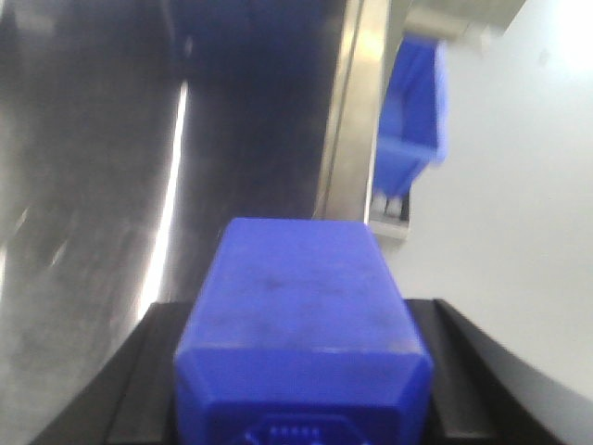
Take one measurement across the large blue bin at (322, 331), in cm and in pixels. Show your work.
Physical size ≈ 3.8 cm
Edge pixels: (184, 331), (417, 331)
Size in the image = 417 − 184 = 233 px
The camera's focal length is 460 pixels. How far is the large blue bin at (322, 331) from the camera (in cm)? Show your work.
Depth = focal length × physical size ÷ size in the image = 460 × 3.8 ÷ 233 = 7.5 cm
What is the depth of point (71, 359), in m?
0.253
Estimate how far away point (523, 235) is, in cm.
115.1
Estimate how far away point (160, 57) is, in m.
0.381
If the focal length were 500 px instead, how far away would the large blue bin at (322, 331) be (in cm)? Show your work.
Depth = focal length × physical size ÷ size in the image = 500 × 3.8 ÷ 233 = 8.2 cm
